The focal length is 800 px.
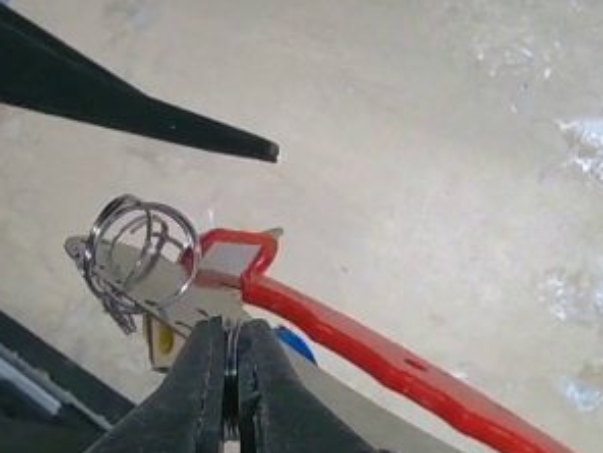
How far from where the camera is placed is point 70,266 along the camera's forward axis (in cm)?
60.4

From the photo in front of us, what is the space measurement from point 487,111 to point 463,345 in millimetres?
134

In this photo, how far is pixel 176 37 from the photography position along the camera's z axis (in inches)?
23.17

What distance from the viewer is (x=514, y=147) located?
45.4cm

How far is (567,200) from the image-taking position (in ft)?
1.43

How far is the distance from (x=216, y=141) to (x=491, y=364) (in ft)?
1.06

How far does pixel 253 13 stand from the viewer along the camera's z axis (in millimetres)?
558

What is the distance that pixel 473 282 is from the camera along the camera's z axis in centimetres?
45.2

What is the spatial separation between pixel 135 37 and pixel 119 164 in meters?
0.10

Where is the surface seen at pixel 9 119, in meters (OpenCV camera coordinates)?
(-0.246, -0.090, 0.663)

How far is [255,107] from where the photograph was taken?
1.785ft

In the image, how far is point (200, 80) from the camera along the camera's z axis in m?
0.57

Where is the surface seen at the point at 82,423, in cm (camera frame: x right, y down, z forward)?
(-15.9, 14.3, 56.8)

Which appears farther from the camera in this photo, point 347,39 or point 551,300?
point 347,39

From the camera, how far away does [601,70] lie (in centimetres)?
43.9

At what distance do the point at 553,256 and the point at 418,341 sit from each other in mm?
88

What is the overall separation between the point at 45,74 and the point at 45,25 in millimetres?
572

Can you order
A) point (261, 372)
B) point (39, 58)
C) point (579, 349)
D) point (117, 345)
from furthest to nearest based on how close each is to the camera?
point (117, 345), point (579, 349), point (39, 58), point (261, 372)

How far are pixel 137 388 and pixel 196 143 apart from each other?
1.419ft

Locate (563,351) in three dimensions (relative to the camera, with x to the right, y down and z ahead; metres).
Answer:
(0.136, 0.066, 0.423)

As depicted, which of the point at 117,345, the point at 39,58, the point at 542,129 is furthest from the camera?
the point at 117,345

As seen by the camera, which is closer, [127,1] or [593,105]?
[593,105]

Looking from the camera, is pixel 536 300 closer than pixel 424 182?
Yes
